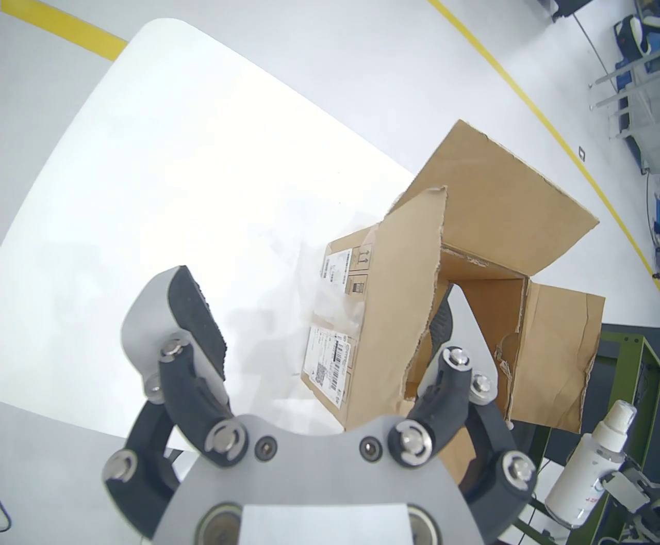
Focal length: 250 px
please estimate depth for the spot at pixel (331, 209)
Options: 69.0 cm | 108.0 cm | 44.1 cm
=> 44.1 cm
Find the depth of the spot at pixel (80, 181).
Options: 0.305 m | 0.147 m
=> 0.305 m
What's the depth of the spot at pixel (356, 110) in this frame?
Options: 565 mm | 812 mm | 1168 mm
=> 1168 mm
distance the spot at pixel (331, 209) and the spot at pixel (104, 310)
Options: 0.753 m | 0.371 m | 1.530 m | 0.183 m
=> 0.371 m
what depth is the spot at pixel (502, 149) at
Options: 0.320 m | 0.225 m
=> 0.225 m
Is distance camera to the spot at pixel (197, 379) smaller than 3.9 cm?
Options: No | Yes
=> No
